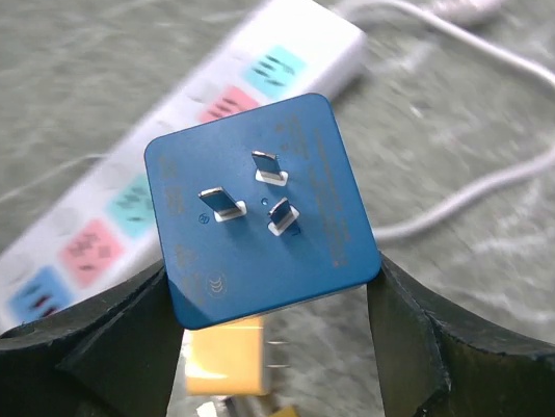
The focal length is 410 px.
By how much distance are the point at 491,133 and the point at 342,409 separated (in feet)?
0.651

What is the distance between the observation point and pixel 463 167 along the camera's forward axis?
0.862 feet

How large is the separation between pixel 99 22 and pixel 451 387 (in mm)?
418

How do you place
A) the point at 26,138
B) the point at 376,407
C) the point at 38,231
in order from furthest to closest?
the point at 26,138 → the point at 38,231 → the point at 376,407

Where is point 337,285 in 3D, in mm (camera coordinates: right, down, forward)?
(16, 21, 110)

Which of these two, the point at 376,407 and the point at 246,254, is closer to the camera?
the point at 246,254

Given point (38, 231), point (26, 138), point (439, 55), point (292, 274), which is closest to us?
point (292, 274)

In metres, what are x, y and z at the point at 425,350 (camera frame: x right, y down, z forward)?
(0.028, 0.027, 0.076)

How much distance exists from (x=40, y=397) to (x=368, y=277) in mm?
78

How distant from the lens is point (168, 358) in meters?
0.123

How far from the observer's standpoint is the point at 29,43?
388mm

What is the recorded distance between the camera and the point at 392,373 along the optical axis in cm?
10.5

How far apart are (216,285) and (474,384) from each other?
0.073 metres

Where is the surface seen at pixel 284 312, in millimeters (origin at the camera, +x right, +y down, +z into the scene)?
(4, 65, 254)

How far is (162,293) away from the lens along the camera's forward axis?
117 mm

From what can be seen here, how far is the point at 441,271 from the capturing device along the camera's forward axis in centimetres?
24.4

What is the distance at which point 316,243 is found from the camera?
113mm

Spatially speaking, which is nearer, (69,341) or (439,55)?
(69,341)

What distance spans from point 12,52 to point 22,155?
0.118 metres

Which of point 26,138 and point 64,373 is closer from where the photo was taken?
point 64,373

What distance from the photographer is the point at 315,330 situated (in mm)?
247

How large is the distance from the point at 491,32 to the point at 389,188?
0.477ft

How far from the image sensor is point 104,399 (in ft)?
0.274
